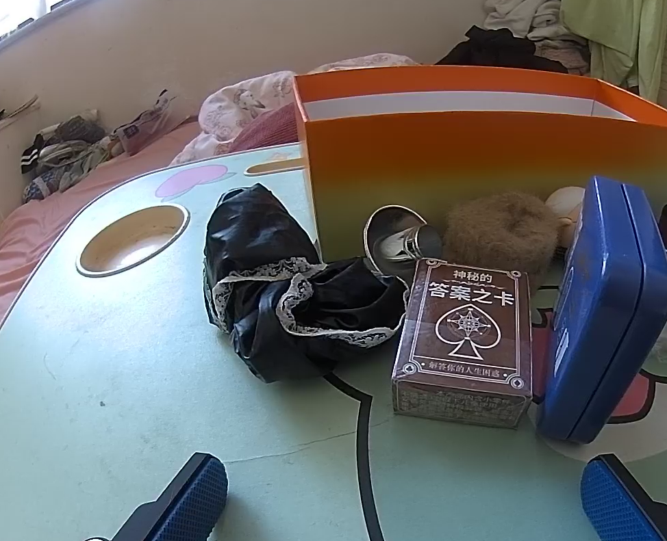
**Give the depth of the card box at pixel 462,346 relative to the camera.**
12.6 cm

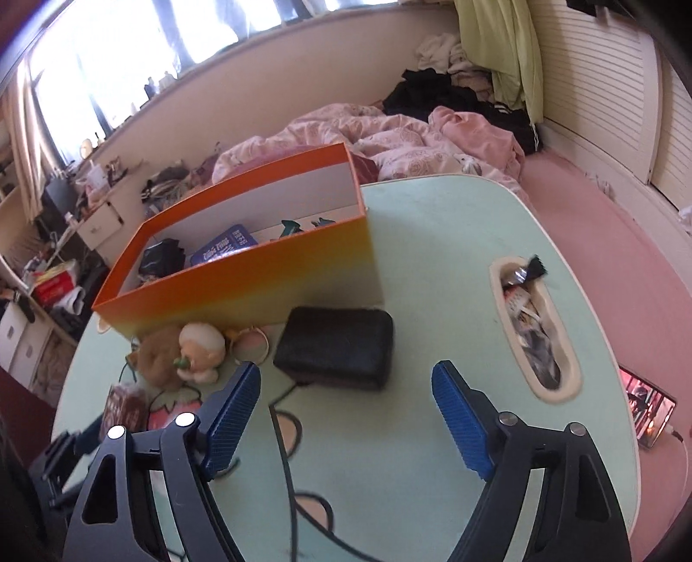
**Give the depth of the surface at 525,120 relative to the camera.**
66.6 cm

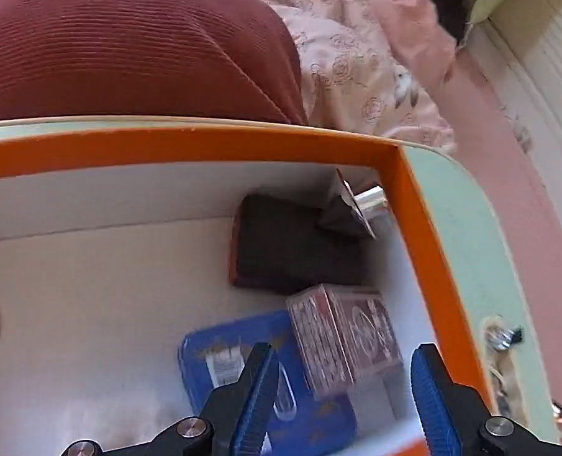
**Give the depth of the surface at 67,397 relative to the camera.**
13.3 cm

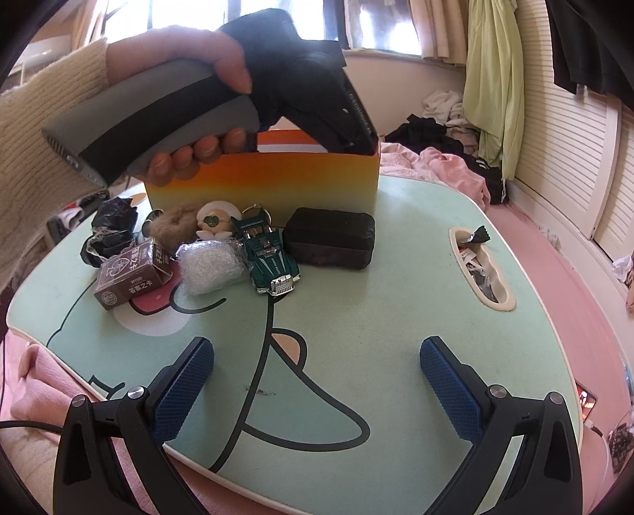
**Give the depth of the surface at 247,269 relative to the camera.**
15.3 cm

